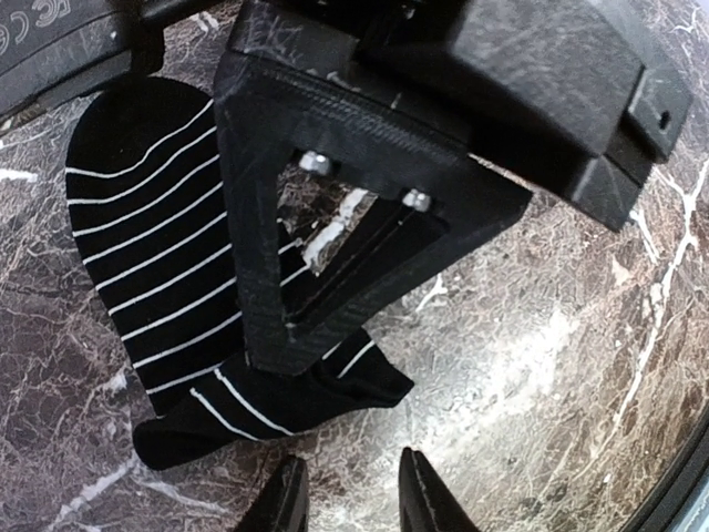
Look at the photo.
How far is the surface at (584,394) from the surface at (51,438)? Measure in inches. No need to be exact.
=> 9 inches.
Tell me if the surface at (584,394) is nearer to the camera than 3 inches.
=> Nope.
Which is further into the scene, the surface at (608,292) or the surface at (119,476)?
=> The surface at (608,292).
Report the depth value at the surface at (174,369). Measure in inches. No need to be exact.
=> 5 inches.
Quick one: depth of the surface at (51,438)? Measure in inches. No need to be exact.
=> 5 inches.
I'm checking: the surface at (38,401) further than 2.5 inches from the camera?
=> Yep.
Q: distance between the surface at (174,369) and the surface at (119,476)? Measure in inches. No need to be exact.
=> 2 inches.
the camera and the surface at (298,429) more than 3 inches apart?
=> Yep.
